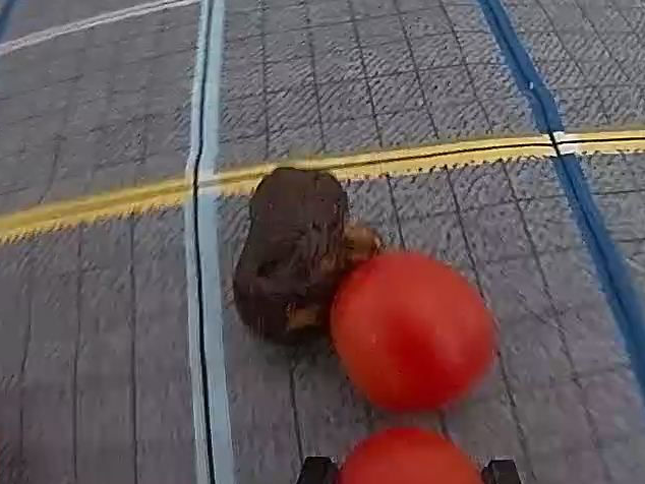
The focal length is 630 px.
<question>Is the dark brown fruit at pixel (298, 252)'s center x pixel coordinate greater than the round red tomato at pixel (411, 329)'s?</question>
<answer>no</answer>
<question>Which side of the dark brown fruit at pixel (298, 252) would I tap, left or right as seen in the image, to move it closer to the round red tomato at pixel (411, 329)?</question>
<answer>left</answer>
